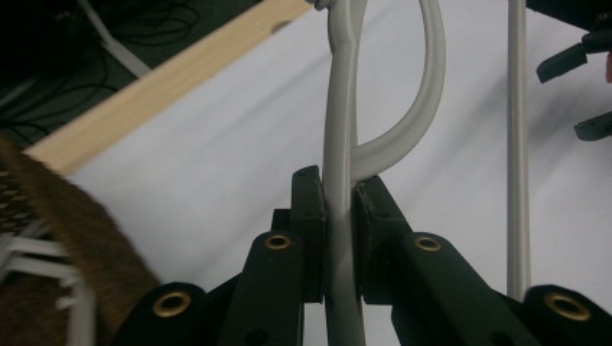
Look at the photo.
The camera's distance to pixel (x=553, y=28) comes out to 42.9 centimetres.
From where the picture was taken, the flat strip seen at (x=339, y=179) is about 9.0 centimetres away.
From where the picture was taken, pixel (x=158, y=127) is about 37.7 centimetres away.
Pixel (x=576, y=209) has a depth from the camera of 30.5 centimetres.
The photo places pixel (x=78, y=182) at a depth of 34.5 centimetres.
